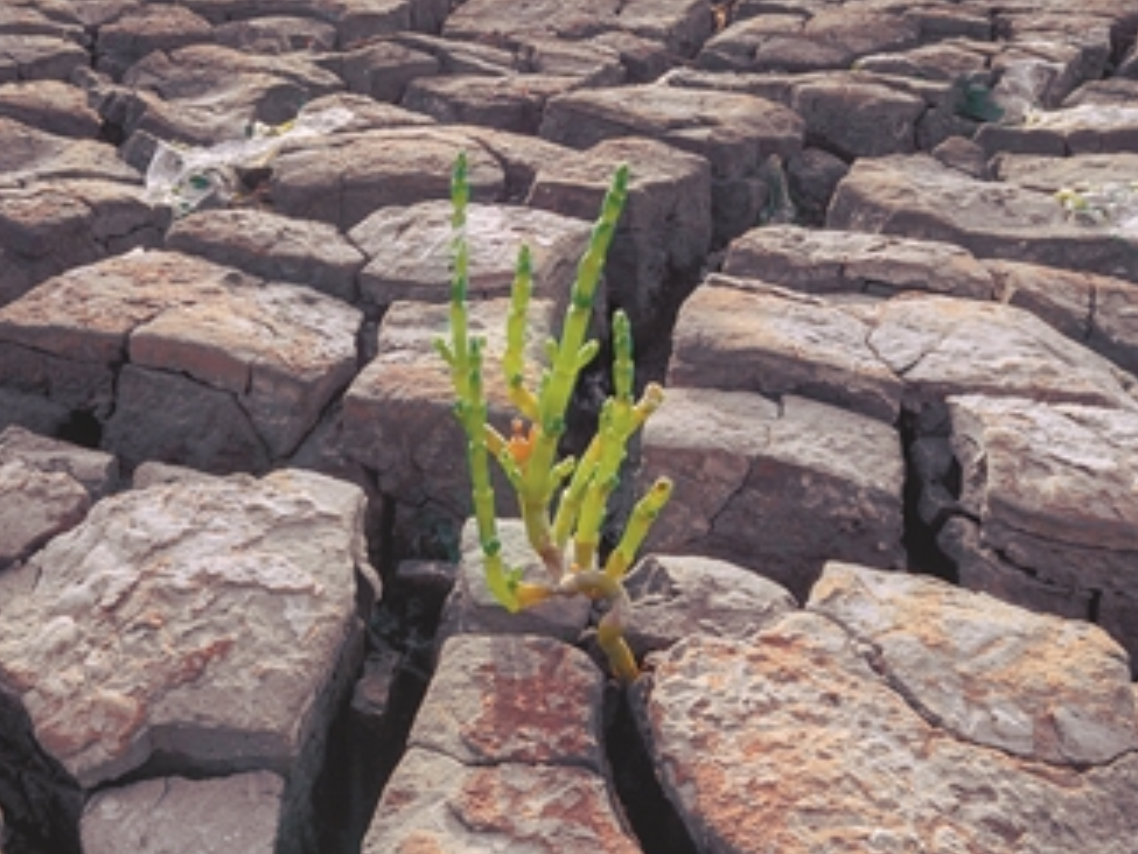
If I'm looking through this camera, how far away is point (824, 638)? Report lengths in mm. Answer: 386 millimetres.
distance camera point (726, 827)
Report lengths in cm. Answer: 33.5 centimetres.
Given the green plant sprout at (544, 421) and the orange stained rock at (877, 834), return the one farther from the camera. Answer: The green plant sprout.
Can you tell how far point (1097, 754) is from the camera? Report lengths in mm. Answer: 358 millimetres.
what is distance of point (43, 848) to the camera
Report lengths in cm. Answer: 38.8 centimetres.
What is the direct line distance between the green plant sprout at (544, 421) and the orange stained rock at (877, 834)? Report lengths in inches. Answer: 5.3 inches.
